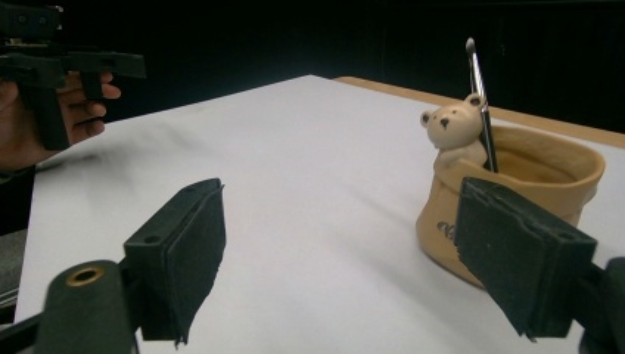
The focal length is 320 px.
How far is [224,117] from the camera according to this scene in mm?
507

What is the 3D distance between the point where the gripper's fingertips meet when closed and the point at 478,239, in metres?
0.05

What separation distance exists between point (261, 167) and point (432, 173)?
0.18 meters

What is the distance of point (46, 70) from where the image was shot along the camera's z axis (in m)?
0.26

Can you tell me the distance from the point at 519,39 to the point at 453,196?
5.218ft

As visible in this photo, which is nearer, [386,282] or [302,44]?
[386,282]

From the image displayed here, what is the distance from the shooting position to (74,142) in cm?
38.1

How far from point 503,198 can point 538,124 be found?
0.45 meters

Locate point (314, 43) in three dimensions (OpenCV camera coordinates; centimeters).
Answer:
(1.0, -50.3, 120.7)

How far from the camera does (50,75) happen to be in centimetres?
26.2

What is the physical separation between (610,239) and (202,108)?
546 millimetres

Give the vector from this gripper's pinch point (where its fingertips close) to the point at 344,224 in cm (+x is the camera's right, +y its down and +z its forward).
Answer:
(1.7, 3.1, 14.1)

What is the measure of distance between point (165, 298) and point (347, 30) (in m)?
1.42

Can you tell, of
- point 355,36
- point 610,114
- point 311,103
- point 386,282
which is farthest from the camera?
point 610,114

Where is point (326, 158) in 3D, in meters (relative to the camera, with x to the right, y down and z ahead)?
(0.016, -0.020, 0.356)

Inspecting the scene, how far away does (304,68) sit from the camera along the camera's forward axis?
1208 millimetres

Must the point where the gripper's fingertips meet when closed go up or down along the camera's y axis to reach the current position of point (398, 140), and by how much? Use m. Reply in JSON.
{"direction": "up", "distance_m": 0.049}

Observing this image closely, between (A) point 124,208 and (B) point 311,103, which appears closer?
(A) point 124,208

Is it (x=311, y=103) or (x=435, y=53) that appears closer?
(x=311, y=103)

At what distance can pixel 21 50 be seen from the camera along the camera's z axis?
304 millimetres

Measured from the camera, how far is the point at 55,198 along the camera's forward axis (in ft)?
1.06

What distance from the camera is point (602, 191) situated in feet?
0.87

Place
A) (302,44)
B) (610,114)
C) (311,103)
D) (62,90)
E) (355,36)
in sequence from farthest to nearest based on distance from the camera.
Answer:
(610,114) > (355,36) > (302,44) > (311,103) > (62,90)

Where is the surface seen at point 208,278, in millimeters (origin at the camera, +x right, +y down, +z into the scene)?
(-27, 26, 83)

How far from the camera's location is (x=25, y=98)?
0.33 metres

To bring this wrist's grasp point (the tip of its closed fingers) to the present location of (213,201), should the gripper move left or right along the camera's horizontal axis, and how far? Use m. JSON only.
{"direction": "left", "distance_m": 0.035}

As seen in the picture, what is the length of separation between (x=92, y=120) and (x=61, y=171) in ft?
0.23
